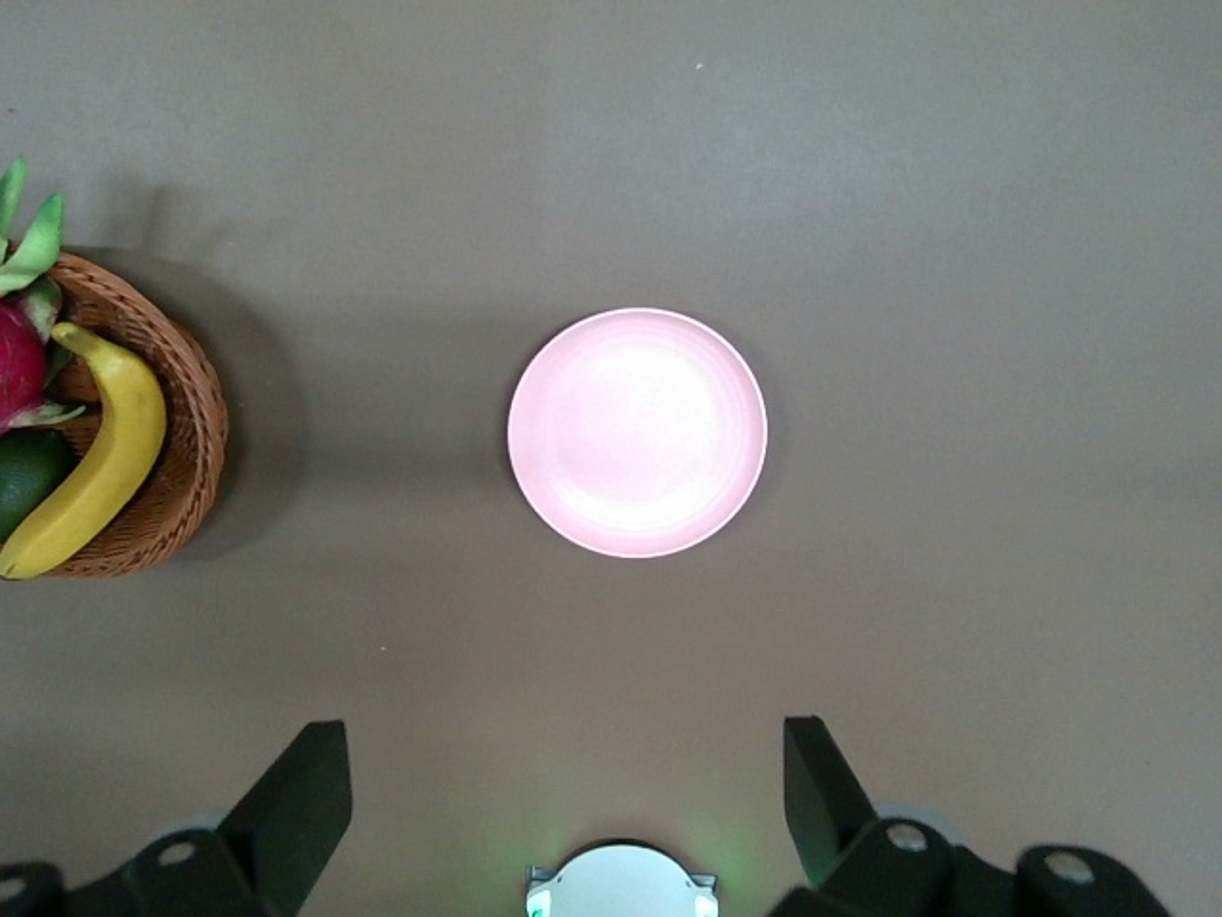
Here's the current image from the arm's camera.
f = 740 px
<question>Hey, how wide's the pink plate at <634, 430>?</question>
<answer>approx. 19.8 cm</answer>
